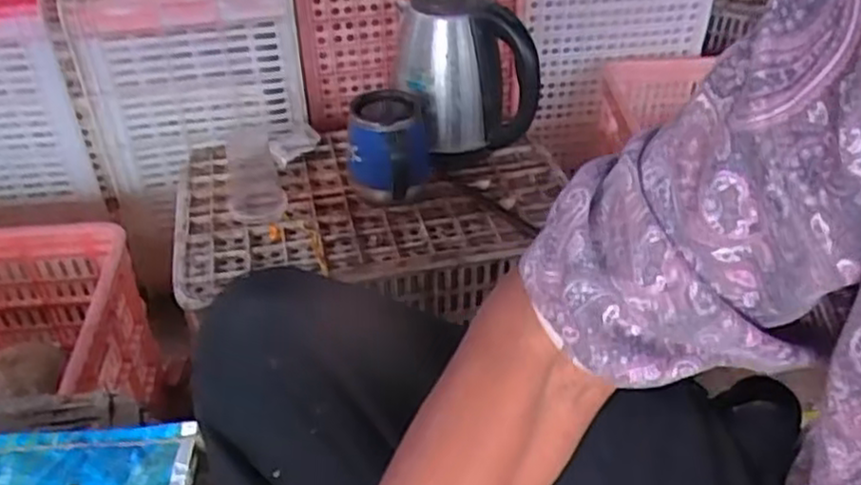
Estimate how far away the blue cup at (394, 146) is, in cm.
91.7
